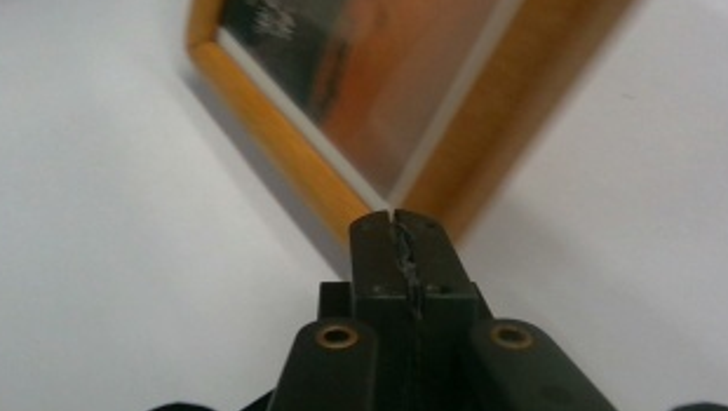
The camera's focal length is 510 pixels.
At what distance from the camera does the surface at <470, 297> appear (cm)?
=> 7
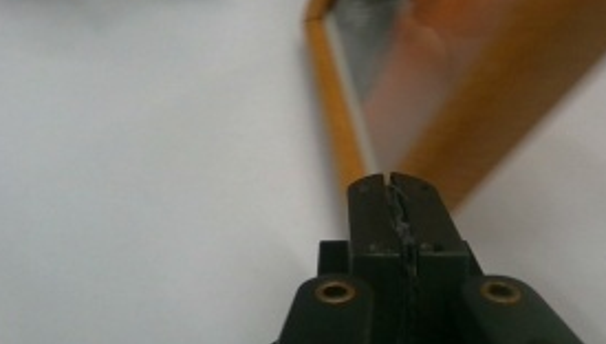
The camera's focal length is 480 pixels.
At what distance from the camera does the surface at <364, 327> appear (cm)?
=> 6
